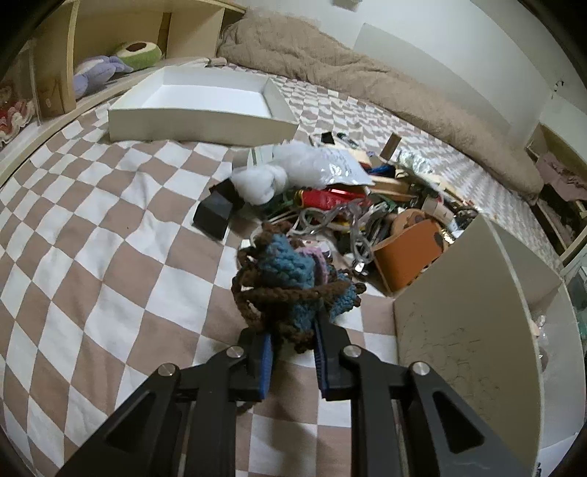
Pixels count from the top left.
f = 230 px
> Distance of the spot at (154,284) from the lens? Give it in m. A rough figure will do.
About 0.14 m.
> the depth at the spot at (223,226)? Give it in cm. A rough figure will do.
About 17 cm.
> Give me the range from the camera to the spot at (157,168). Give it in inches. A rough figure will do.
About 8 in.
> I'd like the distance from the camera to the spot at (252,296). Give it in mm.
About 93 mm.
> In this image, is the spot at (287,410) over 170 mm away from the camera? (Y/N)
N.
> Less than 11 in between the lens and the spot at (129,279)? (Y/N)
Y.
